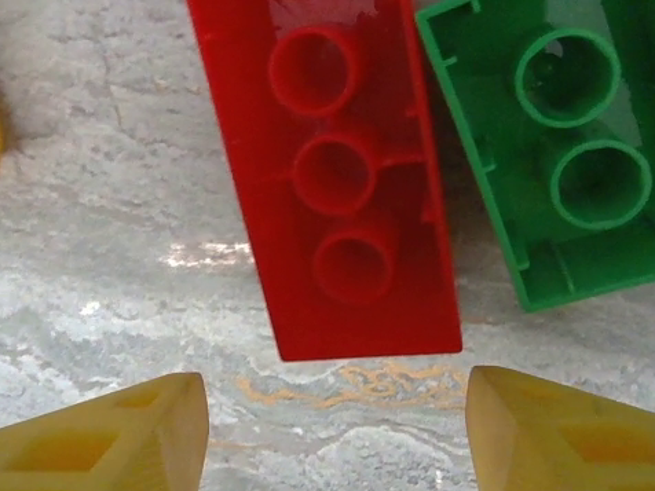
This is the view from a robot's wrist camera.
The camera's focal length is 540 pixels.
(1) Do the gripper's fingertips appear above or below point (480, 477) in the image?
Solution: above
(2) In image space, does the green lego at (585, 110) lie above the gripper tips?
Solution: yes
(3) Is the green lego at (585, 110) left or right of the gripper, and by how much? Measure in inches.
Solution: 1.3 in right
